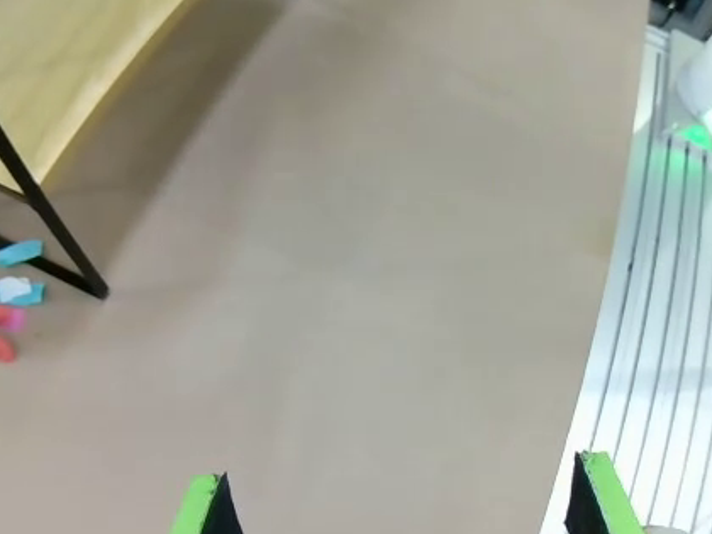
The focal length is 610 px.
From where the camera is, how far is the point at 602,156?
1.915 feet

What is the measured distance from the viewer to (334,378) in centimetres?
47.3

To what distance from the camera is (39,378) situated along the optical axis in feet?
1.485

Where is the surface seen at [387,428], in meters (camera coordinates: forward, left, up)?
(0.460, -0.024, -0.123)

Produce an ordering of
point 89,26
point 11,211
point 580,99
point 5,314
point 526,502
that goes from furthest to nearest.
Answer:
point 580,99, point 11,211, point 5,314, point 526,502, point 89,26

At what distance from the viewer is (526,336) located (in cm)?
49.7

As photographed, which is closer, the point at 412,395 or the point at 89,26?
the point at 89,26

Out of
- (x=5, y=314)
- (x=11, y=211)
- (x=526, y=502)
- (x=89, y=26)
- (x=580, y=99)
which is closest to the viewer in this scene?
(x=89, y=26)

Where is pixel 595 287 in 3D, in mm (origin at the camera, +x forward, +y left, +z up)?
(521, -213, -17)

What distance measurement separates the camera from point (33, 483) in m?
0.417

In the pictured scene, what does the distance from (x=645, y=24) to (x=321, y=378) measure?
59.7cm

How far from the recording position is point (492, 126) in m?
0.587

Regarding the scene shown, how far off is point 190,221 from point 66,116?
0.566ft

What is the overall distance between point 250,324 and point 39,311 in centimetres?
18.4

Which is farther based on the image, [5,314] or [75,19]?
[5,314]

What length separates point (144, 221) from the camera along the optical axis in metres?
0.518

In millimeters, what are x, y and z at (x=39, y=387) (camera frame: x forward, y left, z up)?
(450, 257, -95)

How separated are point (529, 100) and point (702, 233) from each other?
328 millimetres

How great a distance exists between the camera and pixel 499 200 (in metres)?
0.551

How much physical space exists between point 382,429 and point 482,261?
16.9 cm

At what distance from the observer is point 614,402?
0.626 metres

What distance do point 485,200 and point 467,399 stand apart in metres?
0.184

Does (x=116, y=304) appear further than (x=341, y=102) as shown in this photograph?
No
